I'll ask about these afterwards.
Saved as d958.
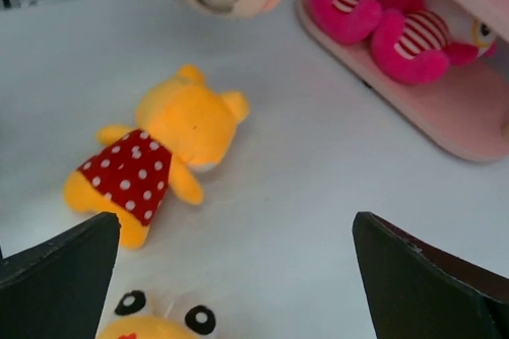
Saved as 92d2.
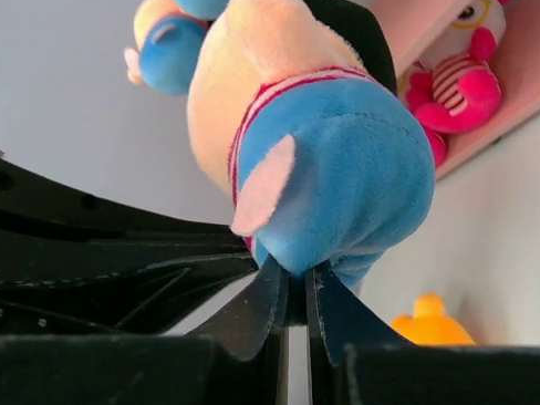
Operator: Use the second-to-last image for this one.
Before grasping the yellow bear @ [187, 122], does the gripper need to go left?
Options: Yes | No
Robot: Yes
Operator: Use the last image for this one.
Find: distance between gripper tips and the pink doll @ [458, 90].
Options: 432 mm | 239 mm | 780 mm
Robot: 432 mm
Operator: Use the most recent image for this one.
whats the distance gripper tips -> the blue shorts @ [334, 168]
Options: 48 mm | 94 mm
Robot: 48 mm
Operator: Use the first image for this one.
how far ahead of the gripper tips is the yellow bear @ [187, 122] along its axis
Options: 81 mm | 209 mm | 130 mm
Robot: 209 mm
